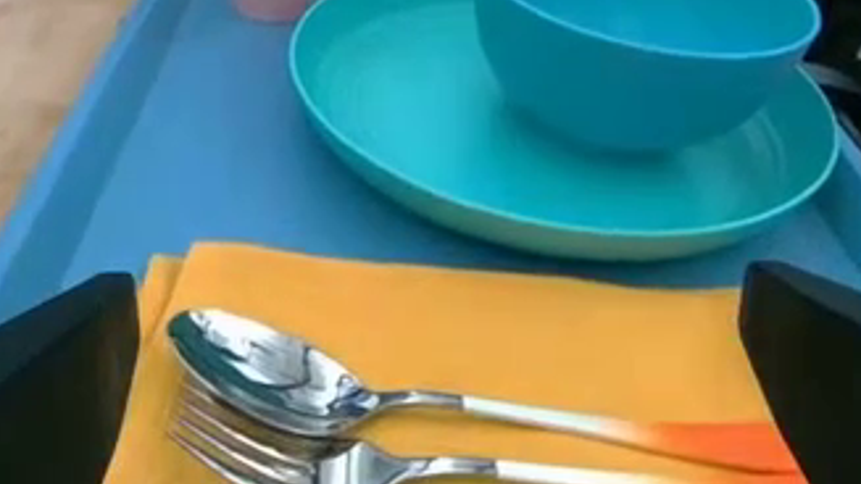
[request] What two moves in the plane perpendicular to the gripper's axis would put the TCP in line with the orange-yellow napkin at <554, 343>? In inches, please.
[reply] 2.3 inches to the right and 4.4 inches down
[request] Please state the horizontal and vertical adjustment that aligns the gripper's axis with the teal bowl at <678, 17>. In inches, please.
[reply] 6.2 inches to the right and 1.3 inches down
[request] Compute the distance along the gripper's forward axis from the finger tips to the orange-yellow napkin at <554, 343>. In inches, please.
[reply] 6.3 inches
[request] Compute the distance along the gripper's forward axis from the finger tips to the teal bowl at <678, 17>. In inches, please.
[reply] 13.5 inches
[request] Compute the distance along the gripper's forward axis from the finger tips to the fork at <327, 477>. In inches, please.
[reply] 4.1 inches
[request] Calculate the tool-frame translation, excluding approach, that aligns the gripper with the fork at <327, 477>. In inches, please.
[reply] 0.7 inches to the left and 4.7 inches down
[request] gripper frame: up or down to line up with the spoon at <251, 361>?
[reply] down
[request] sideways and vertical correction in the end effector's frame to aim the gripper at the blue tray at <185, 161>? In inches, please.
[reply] 3.5 inches to the left and 3.3 inches down
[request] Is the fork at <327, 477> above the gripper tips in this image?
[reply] no
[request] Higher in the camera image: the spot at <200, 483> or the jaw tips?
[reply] the jaw tips
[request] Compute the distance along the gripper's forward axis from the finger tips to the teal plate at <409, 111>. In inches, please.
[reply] 12.2 inches
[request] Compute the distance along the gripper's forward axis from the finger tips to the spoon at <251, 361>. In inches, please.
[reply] 5.1 inches
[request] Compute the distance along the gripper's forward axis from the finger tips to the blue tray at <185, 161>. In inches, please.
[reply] 10.5 inches
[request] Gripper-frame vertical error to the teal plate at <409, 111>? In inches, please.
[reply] 2.9 inches down
